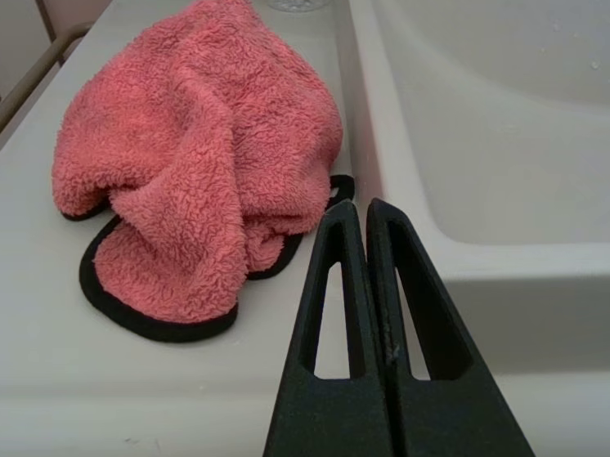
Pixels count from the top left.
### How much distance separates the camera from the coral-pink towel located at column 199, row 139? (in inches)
About 8.4 in.

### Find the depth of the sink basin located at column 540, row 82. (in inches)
About 18.4 in.

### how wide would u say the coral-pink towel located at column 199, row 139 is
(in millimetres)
About 152 mm.

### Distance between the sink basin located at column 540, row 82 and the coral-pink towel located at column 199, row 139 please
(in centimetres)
About 36.6 cm.

